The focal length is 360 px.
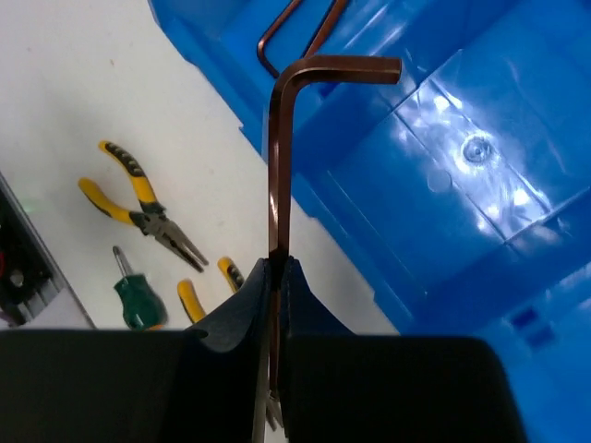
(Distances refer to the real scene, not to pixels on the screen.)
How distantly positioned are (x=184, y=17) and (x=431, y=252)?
10.16 inches

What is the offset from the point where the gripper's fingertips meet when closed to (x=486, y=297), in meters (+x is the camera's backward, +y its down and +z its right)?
(-0.044, 0.021, 0.109)

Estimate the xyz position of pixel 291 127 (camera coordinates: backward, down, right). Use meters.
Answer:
(-0.123, -0.034, -0.002)

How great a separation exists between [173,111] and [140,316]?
19.6 centimetres

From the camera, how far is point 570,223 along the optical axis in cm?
21.2

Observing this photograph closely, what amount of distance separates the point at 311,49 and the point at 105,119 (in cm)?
22.7

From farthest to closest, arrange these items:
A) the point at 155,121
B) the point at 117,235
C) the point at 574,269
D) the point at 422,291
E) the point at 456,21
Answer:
the point at 117,235 → the point at 155,121 → the point at 422,291 → the point at 456,21 → the point at 574,269

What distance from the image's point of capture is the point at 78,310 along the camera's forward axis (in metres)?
0.405

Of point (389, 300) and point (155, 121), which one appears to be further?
point (155, 121)

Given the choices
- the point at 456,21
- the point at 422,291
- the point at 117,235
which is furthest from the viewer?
the point at 117,235

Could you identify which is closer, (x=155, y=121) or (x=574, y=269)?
(x=574, y=269)

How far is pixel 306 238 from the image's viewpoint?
0.305 meters

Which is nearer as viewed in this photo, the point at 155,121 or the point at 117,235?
the point at 155,121

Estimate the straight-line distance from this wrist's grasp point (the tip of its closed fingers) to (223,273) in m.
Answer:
0.186

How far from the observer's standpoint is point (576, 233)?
19.3cm

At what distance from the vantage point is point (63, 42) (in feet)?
1.247

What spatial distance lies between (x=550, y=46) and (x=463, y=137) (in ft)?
0.246

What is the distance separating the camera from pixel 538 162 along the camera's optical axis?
0.790 ft

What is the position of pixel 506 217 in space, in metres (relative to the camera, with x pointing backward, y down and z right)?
(-0.250, -0.007, 0.147)

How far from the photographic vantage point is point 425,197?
26.8 centimetres

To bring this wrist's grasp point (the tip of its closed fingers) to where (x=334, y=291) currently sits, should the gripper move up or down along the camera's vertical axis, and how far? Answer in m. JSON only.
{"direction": "down", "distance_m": 0.037}

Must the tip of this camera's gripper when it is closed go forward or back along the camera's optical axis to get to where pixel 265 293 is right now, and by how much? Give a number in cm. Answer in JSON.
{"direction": "back", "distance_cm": 4.5}

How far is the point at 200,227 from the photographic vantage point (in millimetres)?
340

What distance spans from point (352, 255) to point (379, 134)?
0.101m

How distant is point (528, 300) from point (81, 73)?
17.21 inches

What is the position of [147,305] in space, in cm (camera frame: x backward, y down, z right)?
(-34.6, 7.6, -14.3)

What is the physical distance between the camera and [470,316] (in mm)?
185
